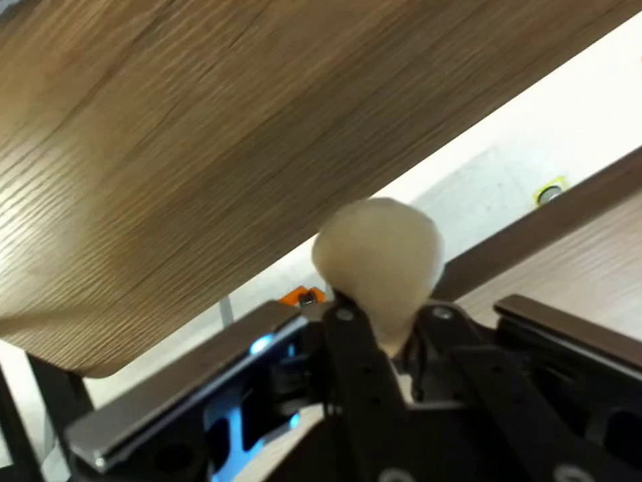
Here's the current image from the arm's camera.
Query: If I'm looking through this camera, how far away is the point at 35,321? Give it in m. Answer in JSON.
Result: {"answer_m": 0.300}
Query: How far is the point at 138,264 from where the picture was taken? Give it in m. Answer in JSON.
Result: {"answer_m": 0.290}
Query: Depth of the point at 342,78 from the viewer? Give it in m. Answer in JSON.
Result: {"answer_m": 0.242}
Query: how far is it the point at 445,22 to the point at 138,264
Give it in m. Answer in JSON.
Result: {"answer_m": 0.212}
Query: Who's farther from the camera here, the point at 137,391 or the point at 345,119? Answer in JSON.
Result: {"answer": "point at 345,119"}
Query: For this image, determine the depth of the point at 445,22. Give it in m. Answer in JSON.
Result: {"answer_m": 0.235}
